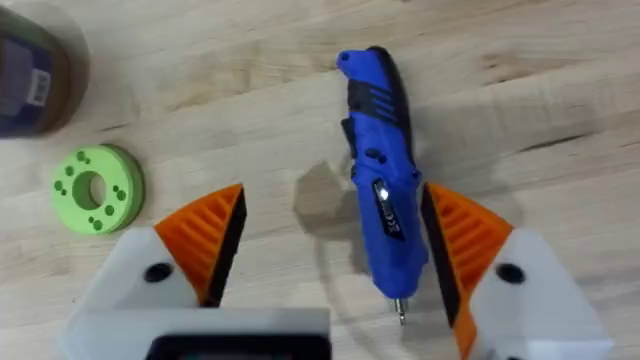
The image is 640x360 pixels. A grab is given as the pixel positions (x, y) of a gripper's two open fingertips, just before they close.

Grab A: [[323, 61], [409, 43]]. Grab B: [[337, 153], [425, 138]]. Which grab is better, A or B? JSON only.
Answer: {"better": "B", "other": "off_balance"}

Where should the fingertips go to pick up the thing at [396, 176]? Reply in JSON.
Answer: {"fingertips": [[340, 177], [430, 163]]}

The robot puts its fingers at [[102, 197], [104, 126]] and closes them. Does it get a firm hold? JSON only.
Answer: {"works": true}

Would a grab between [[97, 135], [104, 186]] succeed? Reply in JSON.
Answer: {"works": true}

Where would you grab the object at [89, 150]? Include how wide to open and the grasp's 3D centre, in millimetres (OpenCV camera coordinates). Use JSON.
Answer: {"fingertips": [[100, 135], [103, 187]], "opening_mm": 52, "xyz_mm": [-222, -13, 364]}

